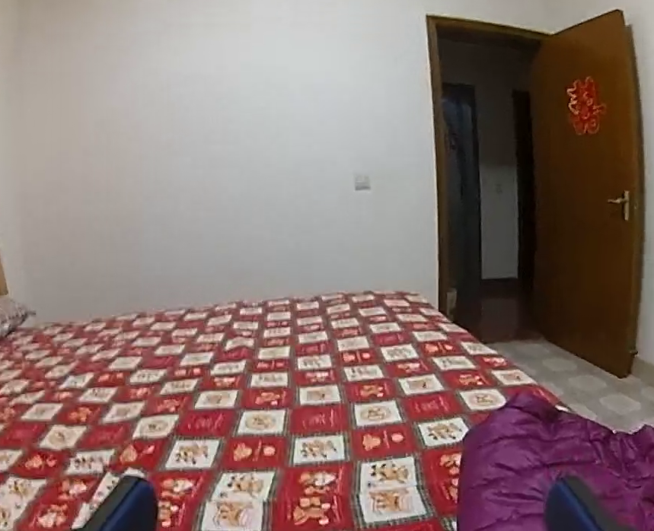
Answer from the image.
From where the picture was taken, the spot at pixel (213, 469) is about 60.9 centimeters away.
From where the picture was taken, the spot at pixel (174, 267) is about 247.0 centimeters away.
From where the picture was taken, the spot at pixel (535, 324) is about 313.1 centimeters away.
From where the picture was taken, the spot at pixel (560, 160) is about 262.9 centimeters away.
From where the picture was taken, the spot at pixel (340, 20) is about 245.7 centimeters away.
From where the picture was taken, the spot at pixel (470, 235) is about 369.4 centimeters away.
